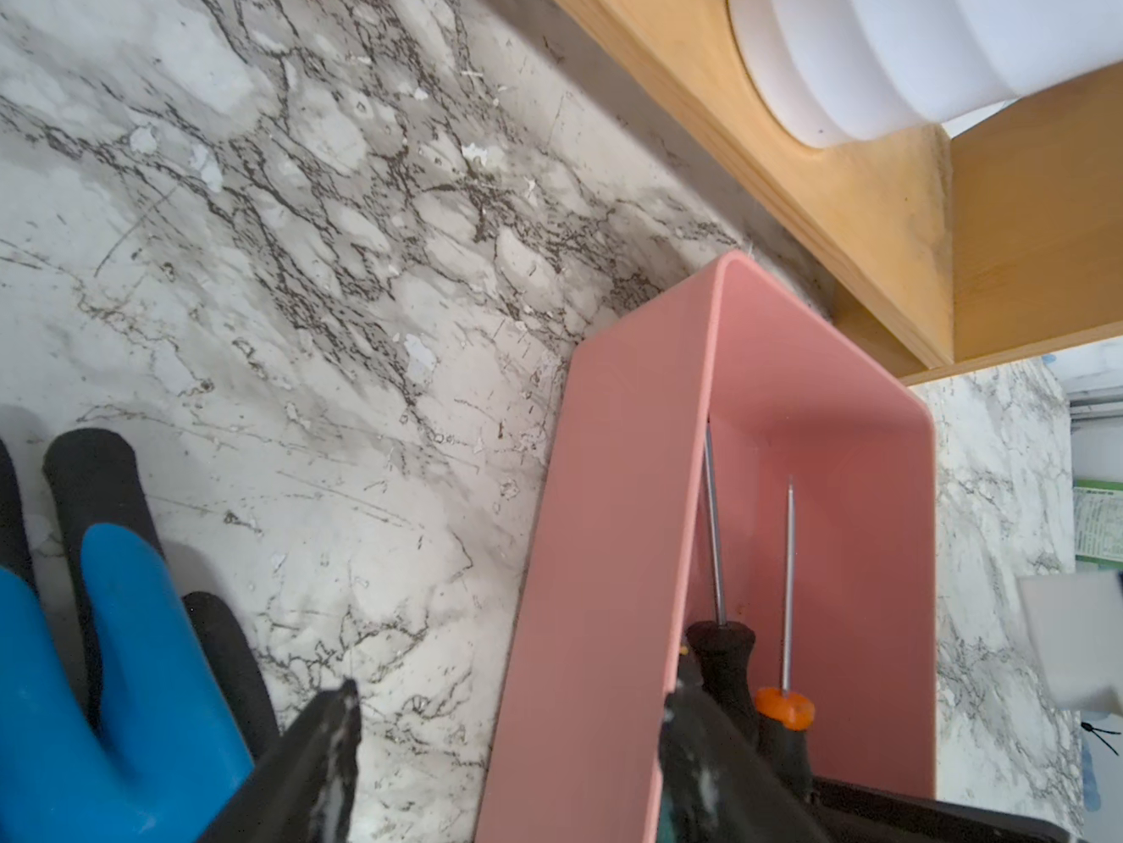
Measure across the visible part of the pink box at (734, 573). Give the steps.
Actual size: about 16.9 cm
Opposite edges: (528, 573), (933, 573)
Size in pixels = 933 - 528 = 405 px
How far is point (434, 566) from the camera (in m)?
0.209
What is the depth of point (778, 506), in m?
0.293
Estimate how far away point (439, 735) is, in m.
0.202
